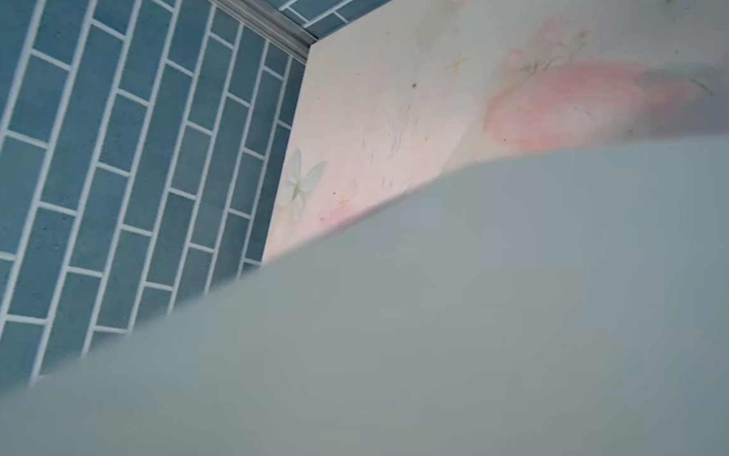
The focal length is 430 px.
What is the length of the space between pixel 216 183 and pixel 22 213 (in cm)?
22.0

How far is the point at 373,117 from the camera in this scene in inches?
21.06

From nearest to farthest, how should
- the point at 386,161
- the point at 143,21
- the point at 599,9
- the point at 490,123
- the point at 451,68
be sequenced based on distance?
the point at 599,9 → the point at 490,123 → the point at 451,68 → the point at 386,161 → the point at 143,21

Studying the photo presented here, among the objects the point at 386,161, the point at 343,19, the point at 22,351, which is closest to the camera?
the point at 386,161

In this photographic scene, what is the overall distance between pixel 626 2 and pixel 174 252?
0.606m

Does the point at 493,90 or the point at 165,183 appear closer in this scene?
the point at 493,90

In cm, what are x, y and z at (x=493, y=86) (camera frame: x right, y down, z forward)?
(12.2, -12.0, 39.4)

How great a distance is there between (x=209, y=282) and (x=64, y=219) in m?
0.182

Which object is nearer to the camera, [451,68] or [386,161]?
[451,68]

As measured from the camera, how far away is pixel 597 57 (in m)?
0.316

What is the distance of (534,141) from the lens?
0.340 m

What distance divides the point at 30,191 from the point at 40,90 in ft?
0.361

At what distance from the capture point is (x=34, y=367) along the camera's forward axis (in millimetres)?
559

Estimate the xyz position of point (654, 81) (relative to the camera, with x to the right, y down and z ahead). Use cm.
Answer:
(19.9, -9.4, 27.6)

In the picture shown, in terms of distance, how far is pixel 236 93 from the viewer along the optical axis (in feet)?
2.349

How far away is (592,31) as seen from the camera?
0.327 metres

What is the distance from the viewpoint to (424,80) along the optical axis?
0.476 meters

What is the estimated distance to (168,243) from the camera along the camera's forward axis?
650 millimetres

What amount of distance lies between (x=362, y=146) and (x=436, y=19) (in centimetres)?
15.4

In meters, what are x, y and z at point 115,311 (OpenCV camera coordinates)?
(-0.318, 0.107, 0.610)

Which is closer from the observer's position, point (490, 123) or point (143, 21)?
point (490, 123)

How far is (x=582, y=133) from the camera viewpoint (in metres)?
0.308

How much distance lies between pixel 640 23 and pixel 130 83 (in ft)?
1.959
